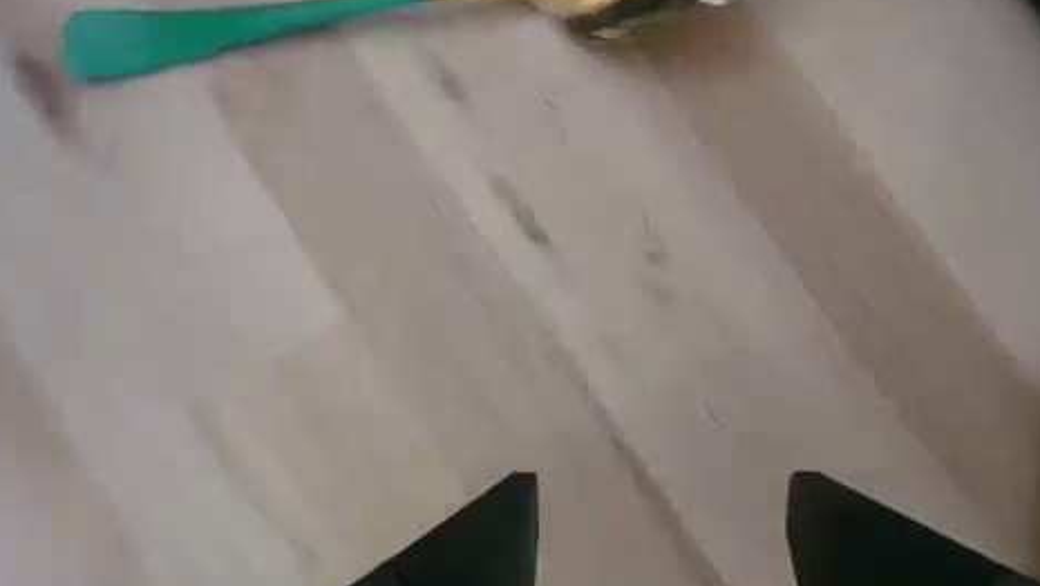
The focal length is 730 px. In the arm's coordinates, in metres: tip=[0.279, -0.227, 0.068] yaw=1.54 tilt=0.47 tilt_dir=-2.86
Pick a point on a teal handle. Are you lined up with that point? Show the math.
Teal handle: pixel (128, 43)
Going straight down, the gripper lands at: (677, 476)
Offset right in the picture ≈ -0.156 m
Offset up in the picture ≈ 0.122 m
Picture right, in the arm's axes = (cos(yaw), sin(yaw)) = (cos(1.54), sin(1.54)) = (0.031, 1.000)
Picture up, in the arm's axes = (-sin(yaw), cos(yaw)) = (-1.000, 0.031)
Move = offset right × picture right + offset up × picture up = -0.156 × (0.031, 1.000) + 0.122 × (-1.000, 0.031) = (-0.127, -0.152) m
New position = tip + move = (0.279, -0.227) + (-0.127, -0.152) = (0.152, -0.379) m
Distance to move = √((-0.127)² + (-0.152)²) = 0.198 m
Lined up (within 0.02 m)? 0.198 ≥ 0.02, so no
